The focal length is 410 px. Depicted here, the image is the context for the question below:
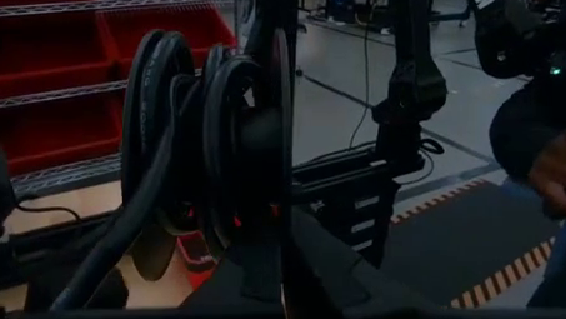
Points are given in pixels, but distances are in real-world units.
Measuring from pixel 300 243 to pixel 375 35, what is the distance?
16.863 ft

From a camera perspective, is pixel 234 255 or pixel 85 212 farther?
pixel 85 212

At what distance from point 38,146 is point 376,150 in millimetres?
1478

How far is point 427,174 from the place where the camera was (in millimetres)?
2259

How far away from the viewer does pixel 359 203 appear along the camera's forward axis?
650 millimetres

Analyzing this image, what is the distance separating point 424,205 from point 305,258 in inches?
79.35

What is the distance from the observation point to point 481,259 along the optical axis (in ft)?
5.402

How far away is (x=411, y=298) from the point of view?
0.064m

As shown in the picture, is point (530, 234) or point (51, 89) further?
point (530, 234)

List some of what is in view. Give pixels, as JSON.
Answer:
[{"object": "coil", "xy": [205, 126]}]

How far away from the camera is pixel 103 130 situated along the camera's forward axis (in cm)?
175.0

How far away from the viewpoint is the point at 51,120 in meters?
1.623

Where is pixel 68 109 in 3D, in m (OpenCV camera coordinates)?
(-0.924, -0.215, 1.651)

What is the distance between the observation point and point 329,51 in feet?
14.765

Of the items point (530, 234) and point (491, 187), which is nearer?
point (530, 234)

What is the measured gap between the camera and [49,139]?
5.301ft

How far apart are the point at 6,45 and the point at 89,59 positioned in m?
0.306

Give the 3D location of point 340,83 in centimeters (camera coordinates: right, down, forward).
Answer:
(48.8, -66.2, 356.8)
